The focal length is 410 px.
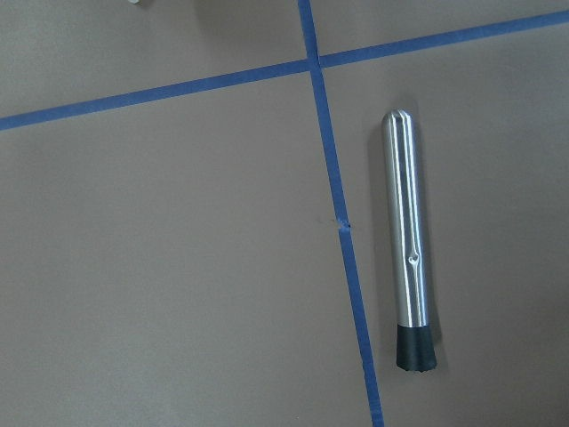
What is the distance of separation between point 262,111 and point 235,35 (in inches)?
2.58

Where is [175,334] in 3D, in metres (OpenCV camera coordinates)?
(-0.094, 0.102, 0.357)

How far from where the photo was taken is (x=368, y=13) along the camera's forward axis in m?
0.34

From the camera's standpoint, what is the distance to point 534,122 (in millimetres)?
340

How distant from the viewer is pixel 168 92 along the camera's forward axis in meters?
0.34

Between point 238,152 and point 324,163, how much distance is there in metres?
0.07

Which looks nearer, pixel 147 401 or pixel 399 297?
pixel 399 297

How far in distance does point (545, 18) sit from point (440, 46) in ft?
0.29

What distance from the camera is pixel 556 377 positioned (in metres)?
0.35

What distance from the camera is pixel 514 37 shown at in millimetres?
336

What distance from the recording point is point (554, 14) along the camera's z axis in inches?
13.14

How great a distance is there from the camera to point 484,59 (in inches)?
13.27

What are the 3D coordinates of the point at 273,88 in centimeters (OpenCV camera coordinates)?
(-1.0, -10.5, 34.1)

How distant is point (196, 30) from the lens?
1.109 ft

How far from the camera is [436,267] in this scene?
350 millimetres

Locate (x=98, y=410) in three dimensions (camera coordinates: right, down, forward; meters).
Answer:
(-0.164, 0.171, 0.363)

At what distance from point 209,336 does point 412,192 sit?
20.9 cm

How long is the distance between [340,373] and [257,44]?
0.938ft

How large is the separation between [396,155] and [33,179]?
30.3 cm
